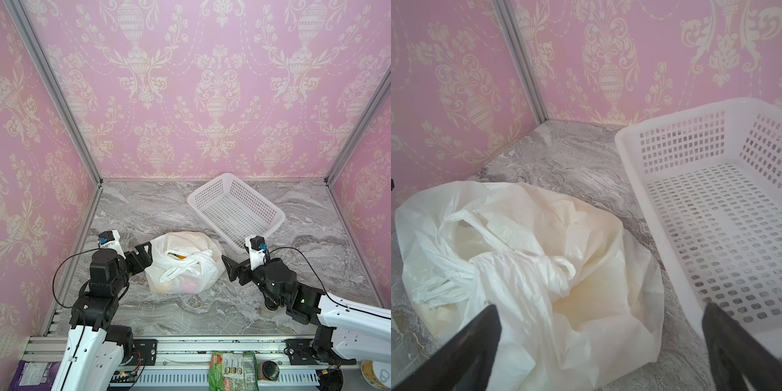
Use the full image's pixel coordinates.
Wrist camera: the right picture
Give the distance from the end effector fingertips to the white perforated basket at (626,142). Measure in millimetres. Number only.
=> 337
